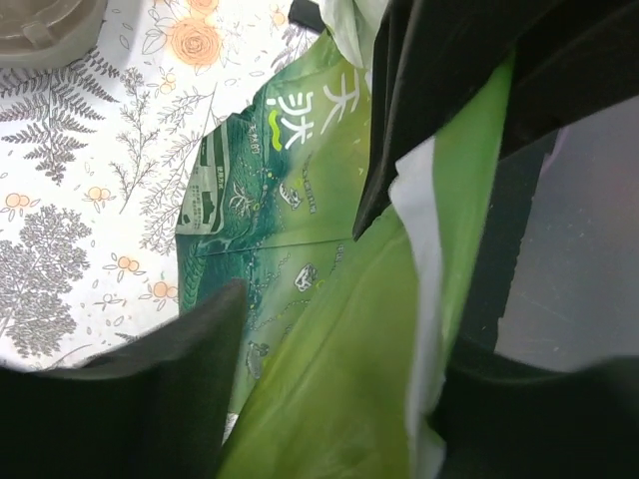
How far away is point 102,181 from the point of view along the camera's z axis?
0.318 metres

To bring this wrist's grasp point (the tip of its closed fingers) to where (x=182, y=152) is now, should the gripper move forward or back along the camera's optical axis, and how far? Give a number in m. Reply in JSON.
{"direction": "forward", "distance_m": 0.182}

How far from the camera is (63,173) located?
0.312 m

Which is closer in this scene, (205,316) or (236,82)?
(205,316)

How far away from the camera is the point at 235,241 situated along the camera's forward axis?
0.227 metres

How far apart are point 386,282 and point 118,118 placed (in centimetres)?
32.1

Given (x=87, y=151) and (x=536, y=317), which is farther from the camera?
(x=536, y=317)

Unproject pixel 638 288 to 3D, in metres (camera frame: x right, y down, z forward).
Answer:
(0.363, 0.051, 0.430)

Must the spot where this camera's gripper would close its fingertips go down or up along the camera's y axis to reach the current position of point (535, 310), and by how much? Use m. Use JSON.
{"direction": "down", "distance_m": 0.052}

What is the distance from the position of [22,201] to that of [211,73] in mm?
185

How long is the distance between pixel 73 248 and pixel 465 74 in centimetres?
32.5

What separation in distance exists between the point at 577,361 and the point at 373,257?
1.455ft

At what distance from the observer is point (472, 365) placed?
7.1 cm

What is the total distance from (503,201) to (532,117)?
0.339m

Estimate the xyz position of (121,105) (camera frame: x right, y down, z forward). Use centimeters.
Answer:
(-15.8, -11.4, 32.2)

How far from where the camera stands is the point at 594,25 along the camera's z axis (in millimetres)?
64

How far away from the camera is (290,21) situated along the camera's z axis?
1.155 ft

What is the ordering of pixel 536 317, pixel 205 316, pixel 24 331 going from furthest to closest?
1. pixel 536 317
2. pixel 24 331
3. pixel 205 316

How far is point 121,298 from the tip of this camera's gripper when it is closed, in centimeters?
23.3

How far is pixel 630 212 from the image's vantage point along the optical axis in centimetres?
42.9

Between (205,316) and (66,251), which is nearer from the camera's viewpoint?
(205,316)

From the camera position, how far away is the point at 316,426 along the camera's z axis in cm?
7.6

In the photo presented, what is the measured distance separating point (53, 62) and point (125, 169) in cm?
8.9

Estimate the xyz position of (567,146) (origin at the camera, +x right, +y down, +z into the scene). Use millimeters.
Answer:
(273, -103, 413)

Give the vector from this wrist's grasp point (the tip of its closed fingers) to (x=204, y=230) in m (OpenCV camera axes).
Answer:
(-0.066, -0.026, 0.096)

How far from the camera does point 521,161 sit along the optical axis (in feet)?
1.315

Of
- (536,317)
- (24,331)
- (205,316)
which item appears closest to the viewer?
(205,316)
